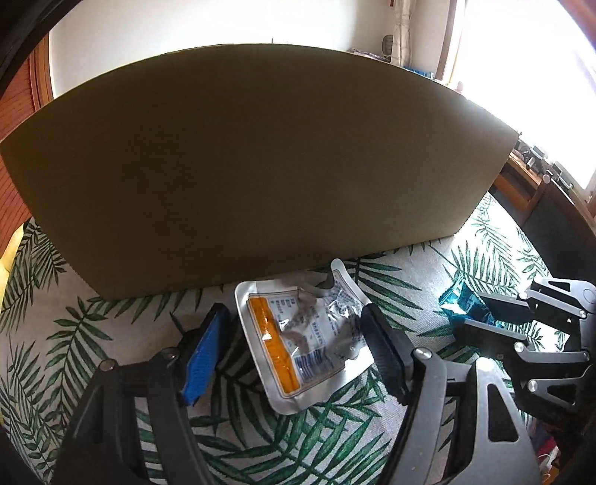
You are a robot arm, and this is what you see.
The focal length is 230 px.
the cardboard box at (261, 156) vs the surface at (291, 361), which is further away
A. the surface at (291, 361) B. the cardboard box at (261, 156)
A

For this image, determine the depth of the silver pouch at (301, 335).
A. 2.7 cm B. 4.2 cm C. 6.6 cm D. 10.4 cm
D

How much more remote from the camera is the surface at (346, 258) than the surface at (284, 138)?
A. 8.3 cm B. 4.0 cm C. 1.0 cm D. 2.0 cm
A

how about the surface at (342, 141), is it farther than 12 cm from the camera
A. Yes B. No
B

What is the direct line distance between the surface at (291, 361) and the silver pouch at (301, 335)?
A. 2.7 cm B. 1.4 cm
B

camera to the surface at (462, 272) longer than camera to the surface at (393, 94)?
A. Yes B. No
A

Depth of the surface at (310, 412) from the viewer?
A. 9.2 cm B. 5.6 cm C. 3.4 cm D. 15.3 cm
A

